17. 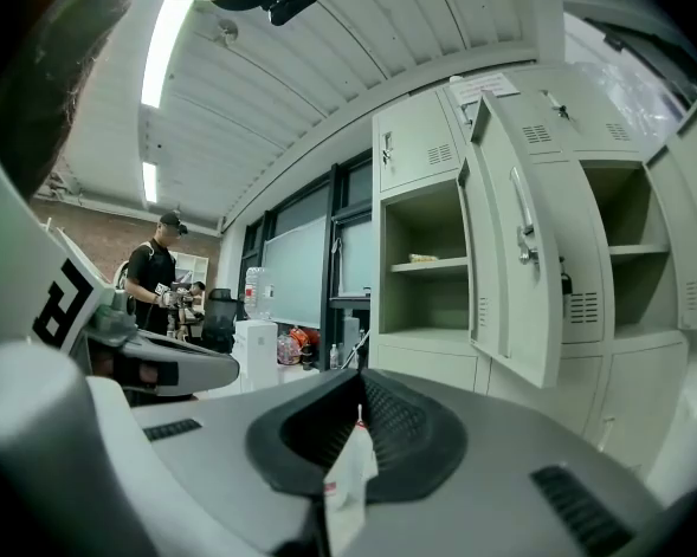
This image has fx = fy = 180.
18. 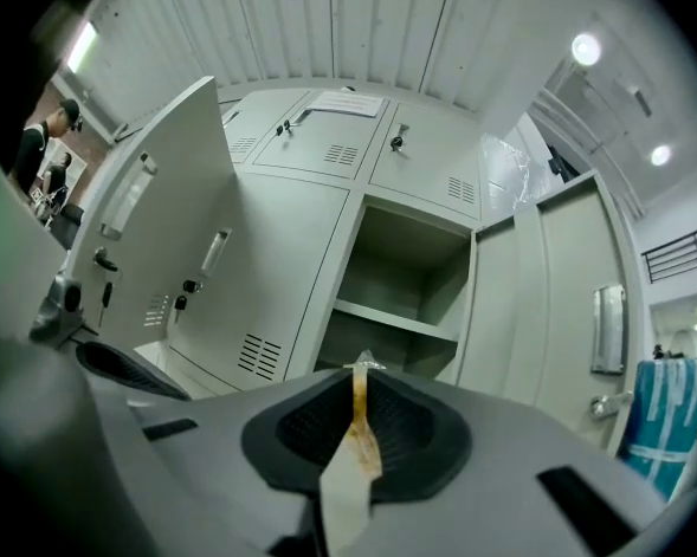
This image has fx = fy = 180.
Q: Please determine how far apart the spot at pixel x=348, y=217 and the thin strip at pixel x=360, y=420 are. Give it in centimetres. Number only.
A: 30.7
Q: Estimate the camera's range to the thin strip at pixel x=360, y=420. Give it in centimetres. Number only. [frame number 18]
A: 10.1
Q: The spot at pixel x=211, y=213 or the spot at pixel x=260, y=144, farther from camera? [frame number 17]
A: spot at pixel x=211, y=213
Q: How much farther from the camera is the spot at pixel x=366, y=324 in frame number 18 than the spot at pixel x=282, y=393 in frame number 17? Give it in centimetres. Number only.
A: 61.2
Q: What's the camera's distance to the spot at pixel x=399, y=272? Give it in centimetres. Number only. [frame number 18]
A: 71.9
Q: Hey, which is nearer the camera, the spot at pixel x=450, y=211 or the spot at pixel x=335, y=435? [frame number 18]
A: spot at pixel x=335, y=435
